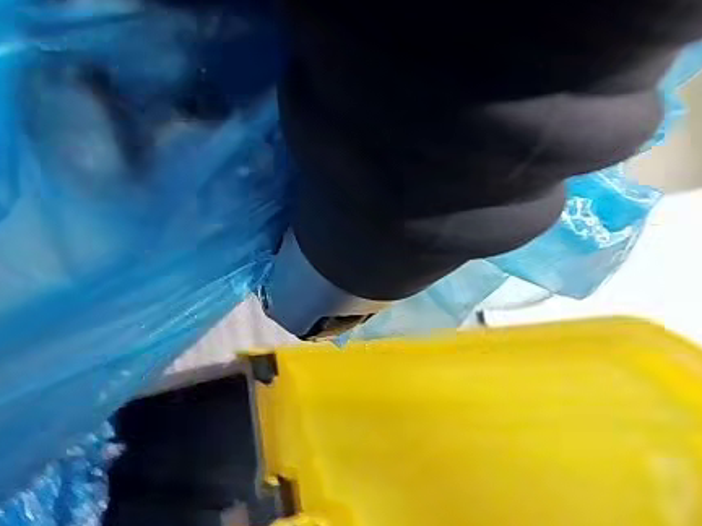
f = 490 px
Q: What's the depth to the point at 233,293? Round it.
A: Close to 0.12 meters.
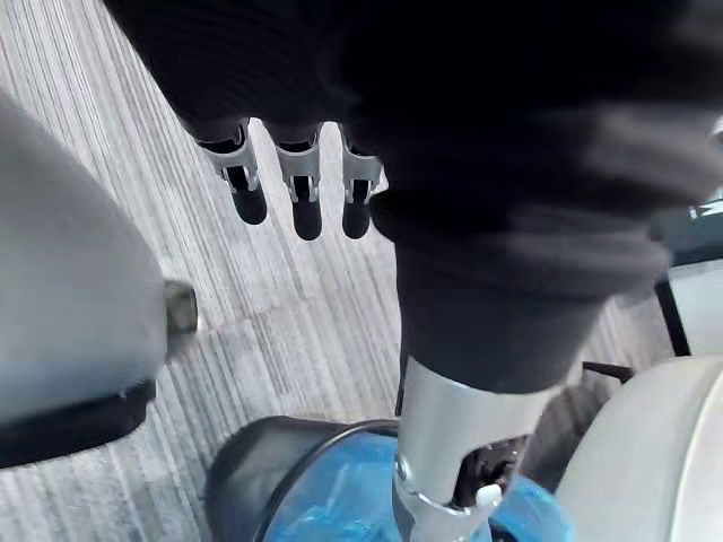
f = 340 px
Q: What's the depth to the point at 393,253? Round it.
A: Close to 0.63 meters.
